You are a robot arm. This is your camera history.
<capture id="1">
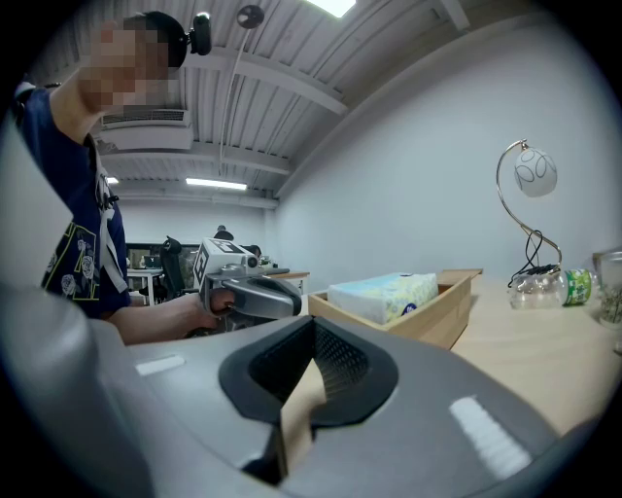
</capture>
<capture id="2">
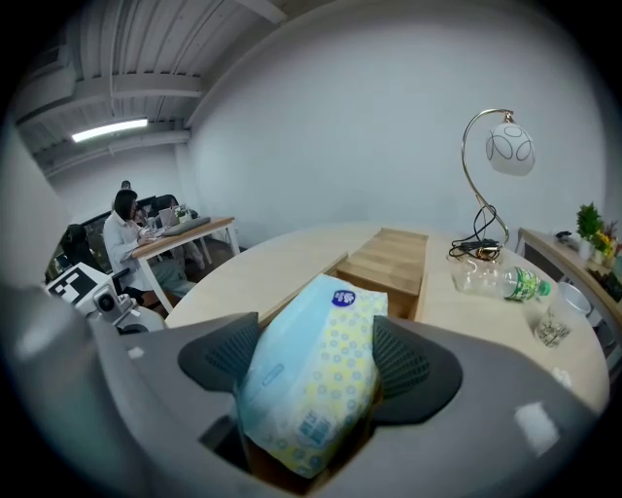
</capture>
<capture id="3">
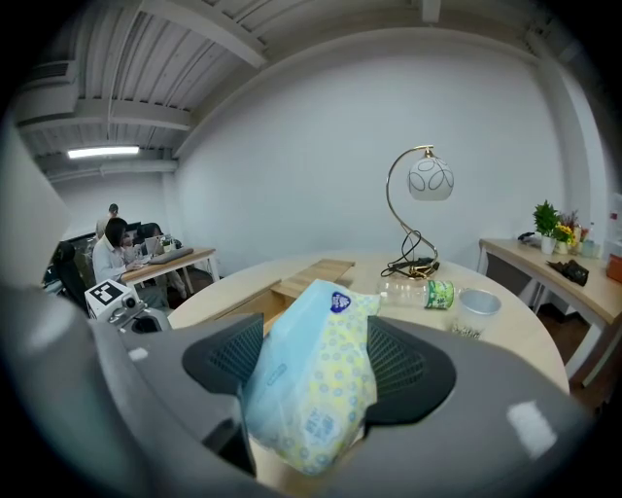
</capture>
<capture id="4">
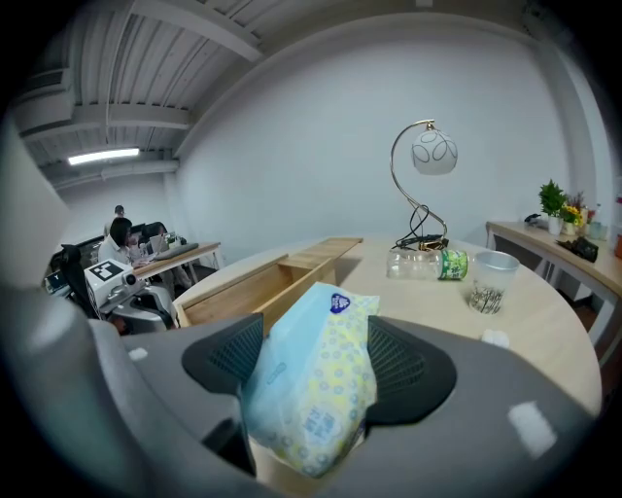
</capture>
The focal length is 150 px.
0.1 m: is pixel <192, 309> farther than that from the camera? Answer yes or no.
Yes.

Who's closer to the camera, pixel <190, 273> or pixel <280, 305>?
pixel <280, 305>

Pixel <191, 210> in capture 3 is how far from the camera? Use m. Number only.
2.20

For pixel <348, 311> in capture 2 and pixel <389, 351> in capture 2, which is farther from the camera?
pixel <348, 311> in capture 2

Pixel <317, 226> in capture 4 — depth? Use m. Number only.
1.30

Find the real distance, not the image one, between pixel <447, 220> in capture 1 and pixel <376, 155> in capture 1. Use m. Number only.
0.94

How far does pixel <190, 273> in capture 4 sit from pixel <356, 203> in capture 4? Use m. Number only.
2.76

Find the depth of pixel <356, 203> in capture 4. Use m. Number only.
1.10

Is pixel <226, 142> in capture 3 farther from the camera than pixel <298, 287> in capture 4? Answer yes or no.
Yes.

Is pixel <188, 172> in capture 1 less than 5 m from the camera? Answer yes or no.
Yes.

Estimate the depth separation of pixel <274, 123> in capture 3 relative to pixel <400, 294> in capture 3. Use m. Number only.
0.88

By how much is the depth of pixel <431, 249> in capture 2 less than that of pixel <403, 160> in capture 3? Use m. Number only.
0.50

